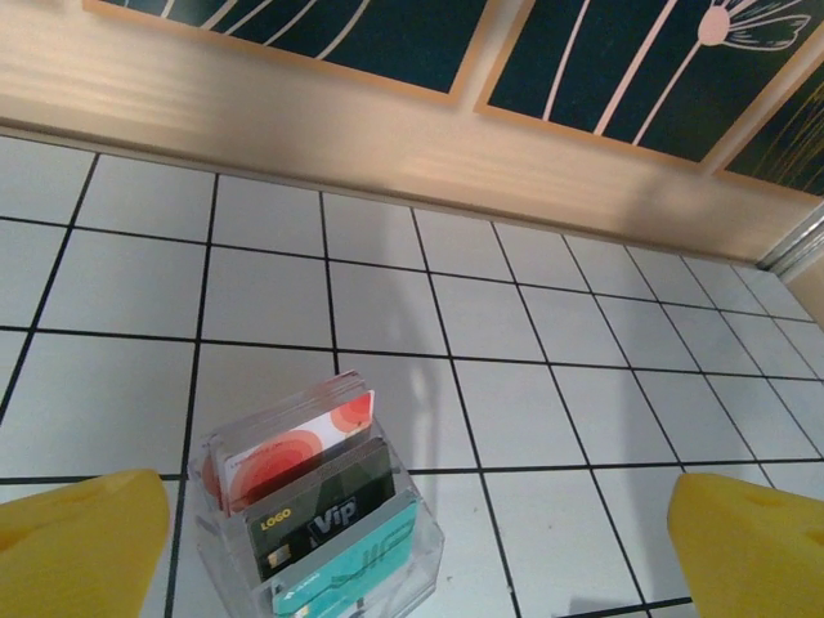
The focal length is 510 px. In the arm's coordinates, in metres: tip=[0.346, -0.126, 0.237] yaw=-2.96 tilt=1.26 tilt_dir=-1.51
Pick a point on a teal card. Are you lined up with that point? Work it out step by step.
Teal card: at (349, 567)
Where the gripper would land if it went straight down: below the picture
Gap right in the picture ≈ 0.033 m
Gap up in the picture ≈ 0.047 m
Picture right, in the arm's axes = (cos(yaw), sin(yaw)) = (cos(-2.96), sin(-2.96)) = (-0.984, -0.181)
Picture up, in the arm's axes = (-sin(yaw), cos(yaw)) = (0.181, -0.984)
Move = gap right × picture right + gap up × picture up = 0.033 × (-0.984, -0.181) + 0.047 × (0.181, -0.984) = (-0.024, -0.052) m
Target = tip + move = (0.346, -0.126) + (-0.024, -0.052) = (0.322, -0.178) m
Length of the move = √((-0.024)² + (-0.052)²) = 0.057 m
Lined up (within 0.02 m)? 0.057 ≥ 0.02, so no
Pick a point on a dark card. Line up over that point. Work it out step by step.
Dark card: at (323, 522)
Where the gripper would land if it went straight down: below the picture
Gap right in the picture ≈ 0.016 m
Gap up in the picture ≈ 0.066 m
Picture right, in the arm's axes = (cos(yaw), sin(yaw)) = (cos(-2.96), sin(-2.96)) = (-0.984, -0.181)
Picture up, in the arm's axes = (-sin(yaw), cos(yaw)) = (0.181, -0.984)
Move = gap right × picture right + gap up × picture up = 0.016 × (-0.984, -0.181) + 0.066 × (0.181, -0.984) = (-0.004, -0.068) m
Target = tip + move = (0.346, -0.126) + (-0.004, -0.068) = (0.342, -0.194) m
Length of the move = √((-0.004)² + (-0.068)²) = 0.068 m
Lined up already (within 0.02 m)? 0.068 ≥ 0.02, so no
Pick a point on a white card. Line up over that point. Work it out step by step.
White card: at (290, 444)
Where the gripper would land if it went straight down: below the picture
Gap right in the picture ≈ -0.011 m
Gap up in the picture ≈ 0.091 m
Picture right, in the arm's axes = (cos(yaw), sin(yaw)) = (cos(-2.96), sin(-2.96)) = (-0.984, -0.181)
Picture up, in the arm's axes = (-sin(yaw), cos(yaw)) = (0.181, -0.984)
Move = gap right × picture right + gap up × picture up = -0.011 × (-0.984, -0.181) + 0.091 × (0.181, -0.984) = (0.027, -0.088) m
Target = tip + move = (0.346, -0.126) + (0.027, -0.088) = (0.373, -0.214) m
Length of the move = √(0.027² + (-0.088)²) = 0.092 m
Lined up already (within 0.02 m)? 0.092 ≥ 0.02, so no
